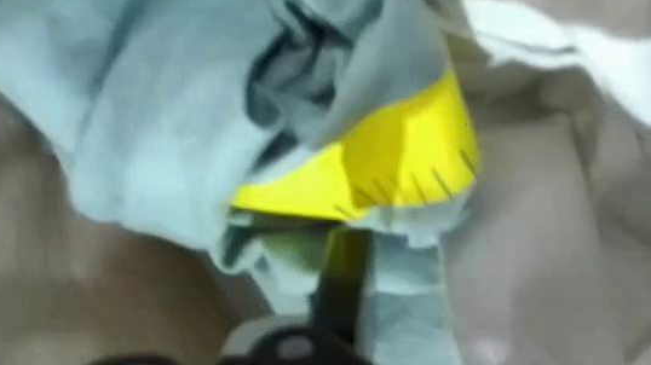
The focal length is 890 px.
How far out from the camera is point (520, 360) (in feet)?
0.485

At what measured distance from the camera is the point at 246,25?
0.528 feet

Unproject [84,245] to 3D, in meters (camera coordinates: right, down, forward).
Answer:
(-0.068, 0.018, 0.269)

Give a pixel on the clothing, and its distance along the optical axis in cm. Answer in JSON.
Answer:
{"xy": [592, 303], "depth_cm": 15.3}

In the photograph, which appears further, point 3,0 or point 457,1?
point 3,0

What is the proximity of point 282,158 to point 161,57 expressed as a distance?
3.0 centimetres

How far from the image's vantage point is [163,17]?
0.168 metres

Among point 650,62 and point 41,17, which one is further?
point 41,17

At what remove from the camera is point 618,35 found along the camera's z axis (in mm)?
142

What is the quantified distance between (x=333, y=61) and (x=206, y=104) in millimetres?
24

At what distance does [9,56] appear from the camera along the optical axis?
18.2 cm

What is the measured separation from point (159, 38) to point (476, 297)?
0.243ft

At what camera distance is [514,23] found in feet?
0.490

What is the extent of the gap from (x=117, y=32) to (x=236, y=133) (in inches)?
1.37

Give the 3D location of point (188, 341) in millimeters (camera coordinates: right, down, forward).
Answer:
(-43, 51, 296)

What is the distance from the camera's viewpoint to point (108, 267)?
0.905ft

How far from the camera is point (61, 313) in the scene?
0.250 meters

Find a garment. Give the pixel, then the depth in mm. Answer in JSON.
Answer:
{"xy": [132, 13], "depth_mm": 175}
